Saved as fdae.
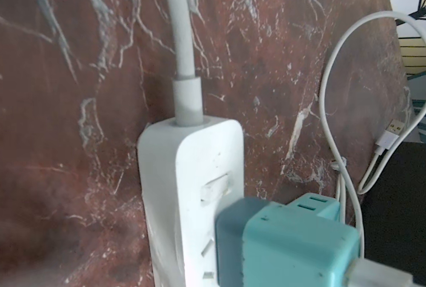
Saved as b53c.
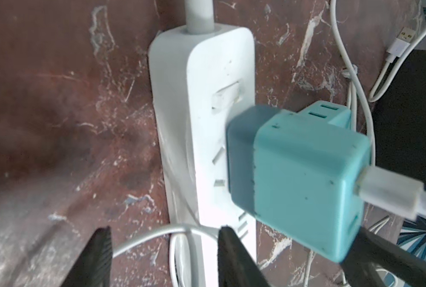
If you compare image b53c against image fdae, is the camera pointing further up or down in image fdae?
up

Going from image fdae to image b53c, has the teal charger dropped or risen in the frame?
risen

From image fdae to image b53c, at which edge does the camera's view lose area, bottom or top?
top

